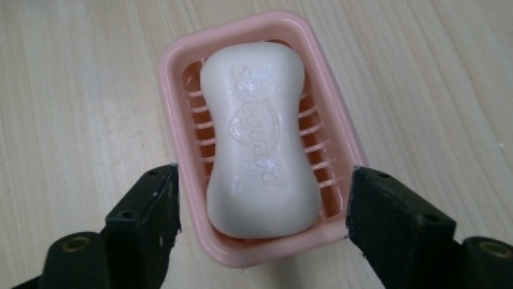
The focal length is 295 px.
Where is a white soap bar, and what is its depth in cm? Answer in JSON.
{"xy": [260, 139], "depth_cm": 12.7}
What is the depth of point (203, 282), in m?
0.161
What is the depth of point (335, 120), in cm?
14.6
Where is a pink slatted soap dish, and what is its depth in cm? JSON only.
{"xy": [181, 67], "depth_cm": 15.5}
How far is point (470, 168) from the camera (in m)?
0.165
